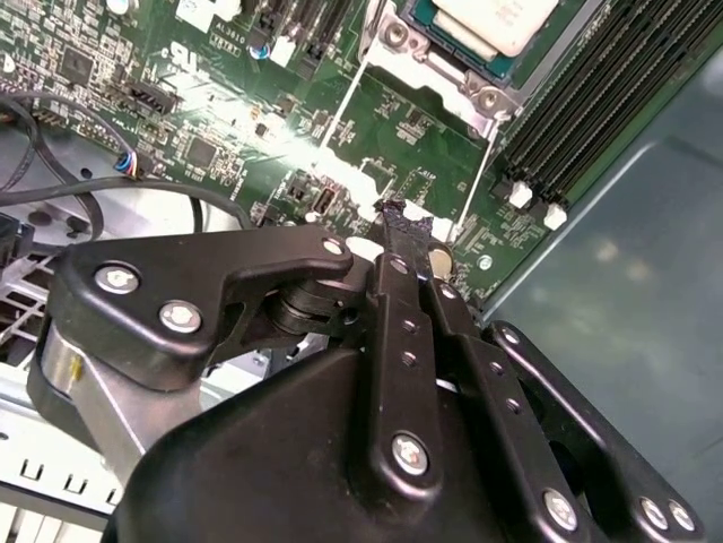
the cpu cover at pixel (449, 69) camera distance: 17.8 cm
the point at (140, 190) depth: 22.8 cm
the point at (292, 449) distance to camera: 6.3 cm
farther target (the point at (702, 156), the point at (434, 446)): The point at (702, 156)
camera proximity the point at (672, 188) vs the point at (53, 252): The point at (672, 188)
